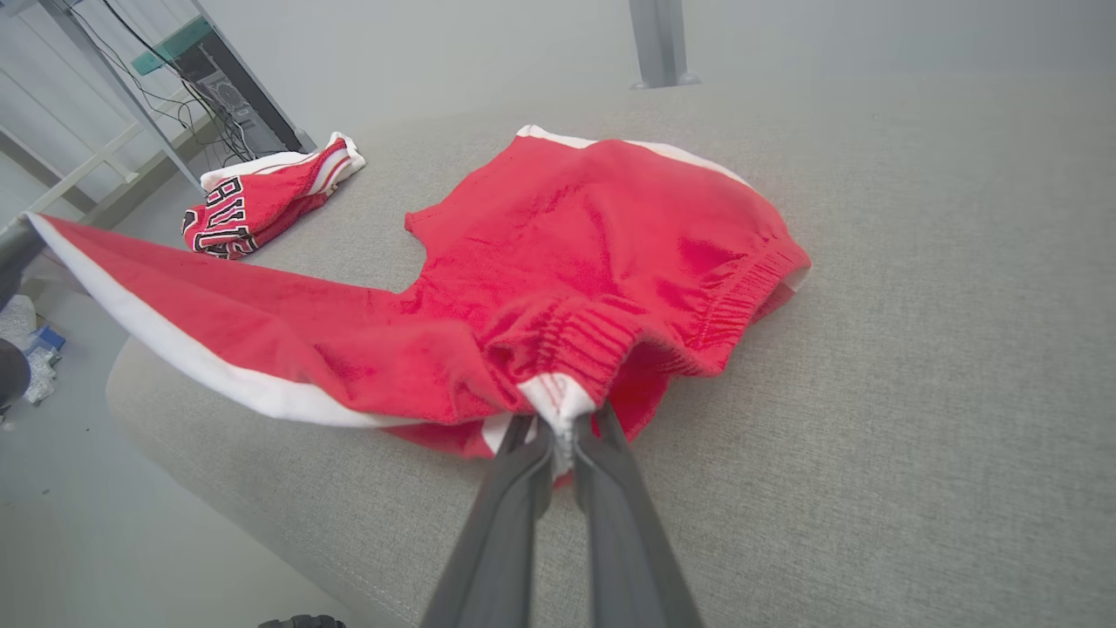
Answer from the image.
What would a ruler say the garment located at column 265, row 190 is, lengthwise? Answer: ~177 mm
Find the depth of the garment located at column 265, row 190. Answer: ~432 mm
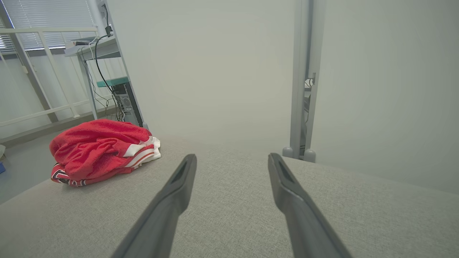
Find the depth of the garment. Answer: ~338 mm
